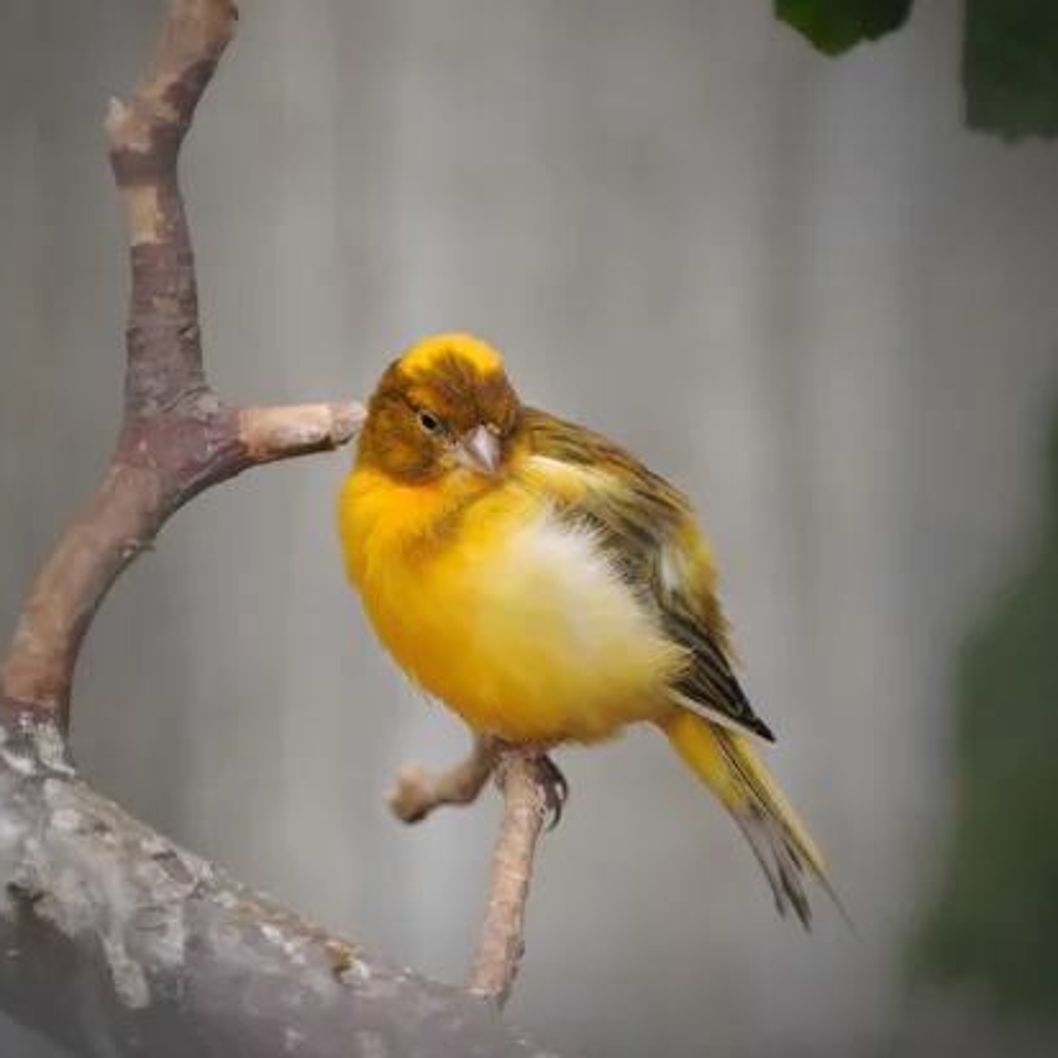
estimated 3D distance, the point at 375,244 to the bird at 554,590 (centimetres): 7.3
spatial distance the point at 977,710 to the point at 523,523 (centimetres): 10.3
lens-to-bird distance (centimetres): 38.5
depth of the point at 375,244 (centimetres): 41.8
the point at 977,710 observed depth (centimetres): 43.4
